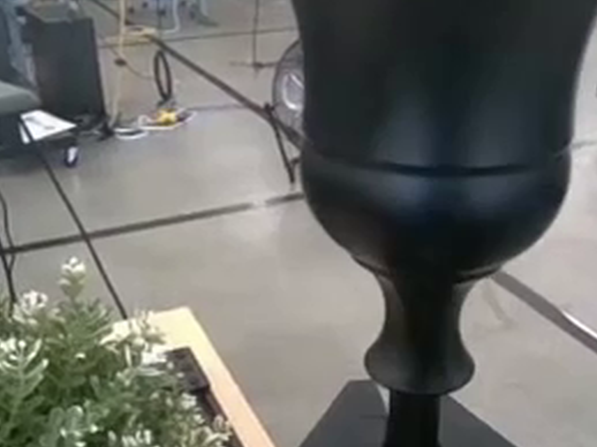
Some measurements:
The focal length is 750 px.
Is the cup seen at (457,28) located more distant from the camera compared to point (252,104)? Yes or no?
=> no
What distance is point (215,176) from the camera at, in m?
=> 3.376 meters
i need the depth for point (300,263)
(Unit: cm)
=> 261.8 centimeters
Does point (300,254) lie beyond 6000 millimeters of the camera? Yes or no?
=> no
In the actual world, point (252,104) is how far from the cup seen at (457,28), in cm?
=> 433.8 centimeters
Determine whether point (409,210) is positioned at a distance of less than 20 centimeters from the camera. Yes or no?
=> yes
